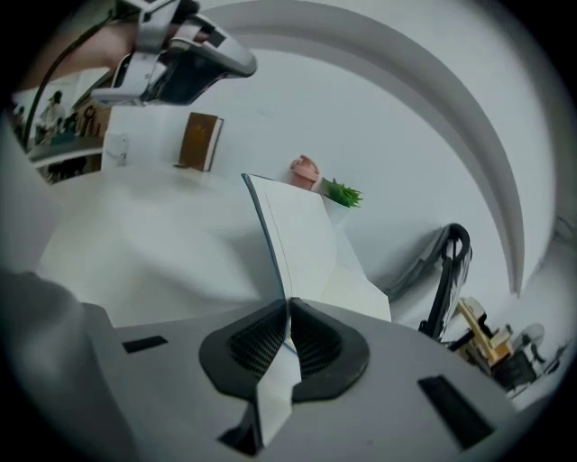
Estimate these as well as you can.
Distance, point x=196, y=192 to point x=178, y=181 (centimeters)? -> 9.1 cm
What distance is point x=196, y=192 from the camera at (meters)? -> Roughly 0.315 m from the viewpoint.
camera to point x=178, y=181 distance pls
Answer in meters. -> I'd say 0.323 m.
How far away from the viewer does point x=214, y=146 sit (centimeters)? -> 45.1 cm or so.
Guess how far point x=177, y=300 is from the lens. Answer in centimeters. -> Looks like 11.2 cm.
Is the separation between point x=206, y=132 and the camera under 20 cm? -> no
